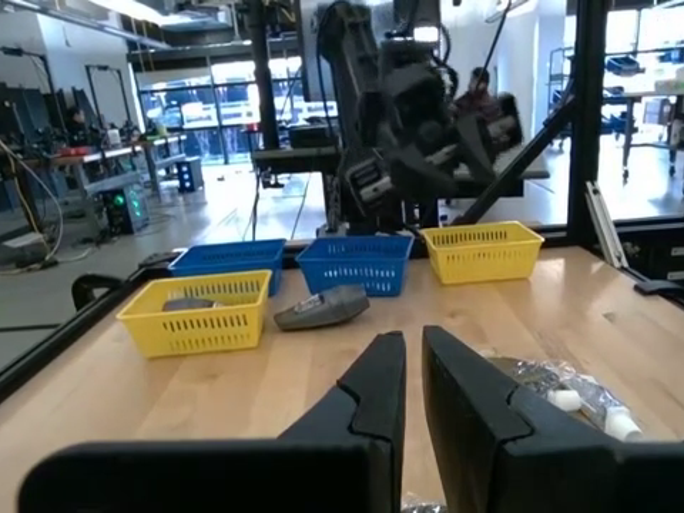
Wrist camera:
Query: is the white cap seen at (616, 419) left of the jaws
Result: no
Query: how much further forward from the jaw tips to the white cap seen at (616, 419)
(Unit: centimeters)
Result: 17.4
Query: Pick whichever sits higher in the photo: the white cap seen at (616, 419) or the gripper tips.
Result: the gripper tips
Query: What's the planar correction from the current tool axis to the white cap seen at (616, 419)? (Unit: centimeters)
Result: right: 16.8 and down: 16.2
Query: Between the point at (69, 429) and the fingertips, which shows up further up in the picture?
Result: the fingertips
